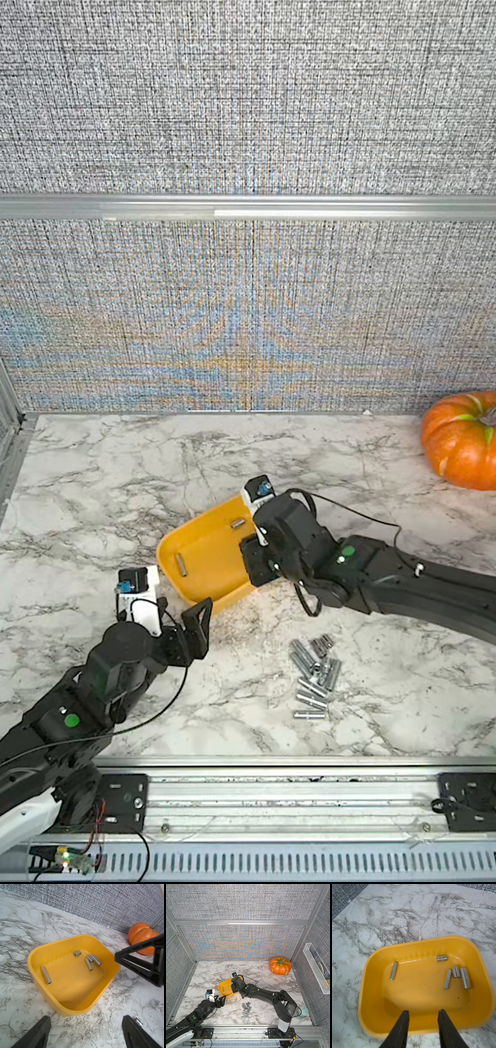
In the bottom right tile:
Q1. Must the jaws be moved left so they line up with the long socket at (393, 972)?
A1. Yes.

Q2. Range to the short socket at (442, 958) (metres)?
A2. 0.240 meters.

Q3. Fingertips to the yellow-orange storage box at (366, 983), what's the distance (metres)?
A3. 0.155 meters.

